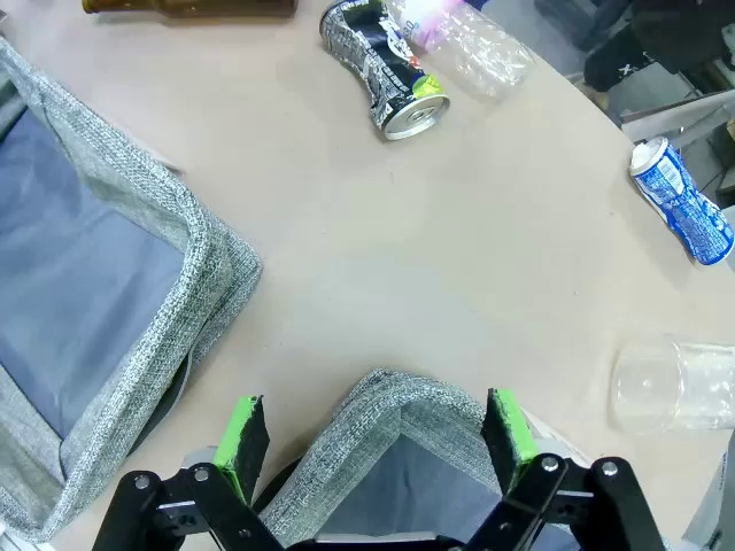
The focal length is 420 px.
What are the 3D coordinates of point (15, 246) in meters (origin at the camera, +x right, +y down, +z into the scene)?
(-0.266, -0.029, 0.229)

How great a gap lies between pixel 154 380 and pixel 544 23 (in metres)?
1.93

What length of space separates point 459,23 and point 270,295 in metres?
0.25

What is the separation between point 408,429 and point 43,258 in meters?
0.28

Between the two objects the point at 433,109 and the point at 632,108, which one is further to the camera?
the point at 632,108

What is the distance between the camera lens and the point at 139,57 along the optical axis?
272 millimetres

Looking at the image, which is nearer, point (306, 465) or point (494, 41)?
point (306, 465)

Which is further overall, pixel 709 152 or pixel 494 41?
pixel 709 152

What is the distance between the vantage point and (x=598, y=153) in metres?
0.32

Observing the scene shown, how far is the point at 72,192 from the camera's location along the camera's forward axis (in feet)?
0.79

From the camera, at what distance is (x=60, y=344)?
0.738ft

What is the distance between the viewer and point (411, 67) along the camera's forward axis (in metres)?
0.25

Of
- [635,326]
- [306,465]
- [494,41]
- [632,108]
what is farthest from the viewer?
[632,108]

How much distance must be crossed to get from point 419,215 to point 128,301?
0.21 m

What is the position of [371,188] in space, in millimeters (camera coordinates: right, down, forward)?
(3, -67, 283)

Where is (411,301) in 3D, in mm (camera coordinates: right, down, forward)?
(29, 11, 275)

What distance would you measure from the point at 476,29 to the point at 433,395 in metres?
0.27

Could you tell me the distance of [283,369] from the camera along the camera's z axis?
0.839 feet

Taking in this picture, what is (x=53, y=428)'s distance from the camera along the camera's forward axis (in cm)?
21.5

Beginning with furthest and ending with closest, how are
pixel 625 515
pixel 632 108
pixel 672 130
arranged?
pixel 632 108 > pixel 672 130 > pixel 625 515

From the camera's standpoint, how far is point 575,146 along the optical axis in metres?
0.32

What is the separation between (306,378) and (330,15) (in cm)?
25.5

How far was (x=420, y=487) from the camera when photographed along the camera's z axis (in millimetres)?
249
